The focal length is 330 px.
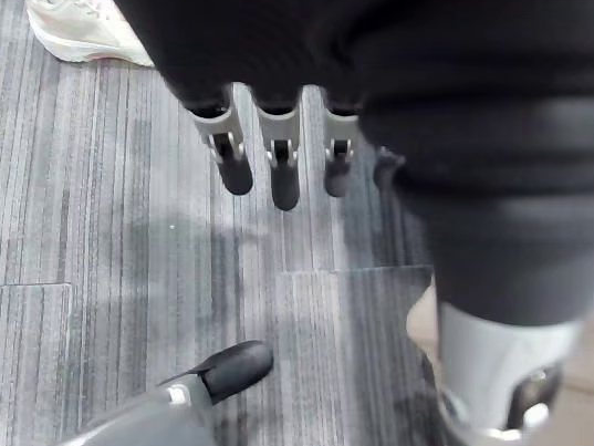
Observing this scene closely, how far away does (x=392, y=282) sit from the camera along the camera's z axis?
0.62 meters

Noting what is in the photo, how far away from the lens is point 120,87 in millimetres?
653

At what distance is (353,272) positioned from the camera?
62.2cm

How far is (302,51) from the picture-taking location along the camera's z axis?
0.241 ft

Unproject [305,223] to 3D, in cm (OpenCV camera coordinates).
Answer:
(1.8, 0.1, 63.3)

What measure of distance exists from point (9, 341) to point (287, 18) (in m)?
0.72

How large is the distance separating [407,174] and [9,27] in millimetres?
881

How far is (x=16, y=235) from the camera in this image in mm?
598

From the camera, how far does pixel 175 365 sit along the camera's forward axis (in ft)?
1.86

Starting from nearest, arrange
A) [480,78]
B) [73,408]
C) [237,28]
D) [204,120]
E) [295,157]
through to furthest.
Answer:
[480,78]
[237,28]
[204,120]
[295,157]
[73,408]

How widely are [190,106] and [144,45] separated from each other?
29 millimetres

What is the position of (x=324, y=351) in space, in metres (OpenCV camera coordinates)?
(0.051, 0.235, 0.592)

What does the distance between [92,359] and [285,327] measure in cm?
32.3

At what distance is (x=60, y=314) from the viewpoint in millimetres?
576

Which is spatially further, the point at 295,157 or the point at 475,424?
the point at 295,157

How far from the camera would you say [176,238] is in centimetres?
61.1

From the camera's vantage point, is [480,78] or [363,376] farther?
[363,376]

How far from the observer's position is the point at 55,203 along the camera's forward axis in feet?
2.01

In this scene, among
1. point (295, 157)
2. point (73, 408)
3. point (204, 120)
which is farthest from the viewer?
point (73, 408)

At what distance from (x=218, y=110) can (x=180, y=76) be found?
0.103ft

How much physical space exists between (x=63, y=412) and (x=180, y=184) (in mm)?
418

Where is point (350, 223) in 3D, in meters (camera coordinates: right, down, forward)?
(0.104, 0.001, 0.638)

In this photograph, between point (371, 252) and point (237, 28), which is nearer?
point (237, 28)
